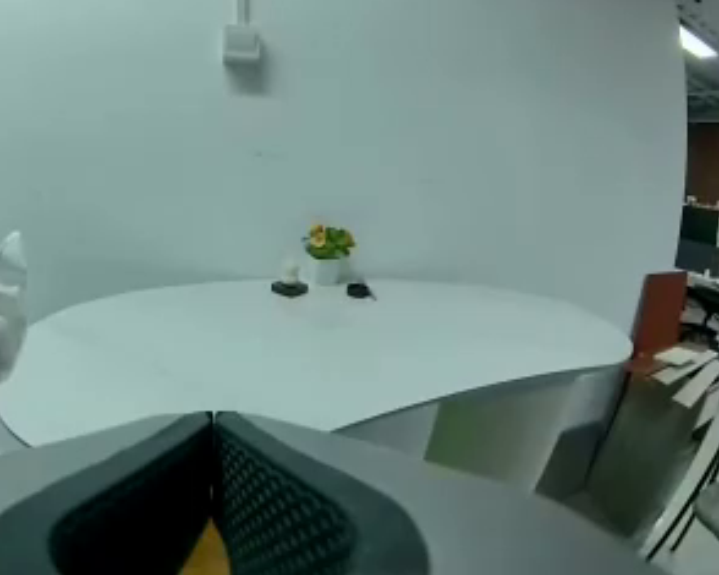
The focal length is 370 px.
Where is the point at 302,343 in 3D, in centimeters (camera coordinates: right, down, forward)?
(-9.1, 9.4, 61.2)

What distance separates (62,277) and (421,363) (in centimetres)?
84.3

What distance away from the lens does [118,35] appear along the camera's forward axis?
60.2 cm

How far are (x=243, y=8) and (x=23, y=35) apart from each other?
0.562m

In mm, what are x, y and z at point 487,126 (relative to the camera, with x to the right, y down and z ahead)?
(380, -434, 1021)

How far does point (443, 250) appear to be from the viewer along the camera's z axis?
108.1 cm

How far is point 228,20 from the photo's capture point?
2.271 ft

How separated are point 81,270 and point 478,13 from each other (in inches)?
50.63

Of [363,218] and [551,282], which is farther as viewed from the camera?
[551,282]

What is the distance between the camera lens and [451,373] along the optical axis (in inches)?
22.82

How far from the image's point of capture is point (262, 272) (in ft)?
2.988

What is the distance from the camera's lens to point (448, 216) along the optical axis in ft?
3.459

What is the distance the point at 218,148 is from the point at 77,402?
643 mm

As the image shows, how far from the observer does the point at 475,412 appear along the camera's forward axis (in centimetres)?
82.2

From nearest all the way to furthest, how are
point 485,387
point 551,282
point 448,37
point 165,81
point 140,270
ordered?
point 485,387 → point 165,81 → point 140,270 → point 448,37 → point 551,282

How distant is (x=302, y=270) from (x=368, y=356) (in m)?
0.400

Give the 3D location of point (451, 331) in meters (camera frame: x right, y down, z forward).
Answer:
(0.173, 0.083, 0.733)

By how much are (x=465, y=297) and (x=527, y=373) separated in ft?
1.218

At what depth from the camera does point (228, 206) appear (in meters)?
0.828

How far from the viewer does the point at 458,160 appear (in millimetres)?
1016

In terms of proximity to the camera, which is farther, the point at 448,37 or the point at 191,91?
the point at 448,37

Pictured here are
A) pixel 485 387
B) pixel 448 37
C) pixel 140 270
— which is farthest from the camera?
pixel 448 37

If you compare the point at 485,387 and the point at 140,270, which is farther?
the point at 140,270
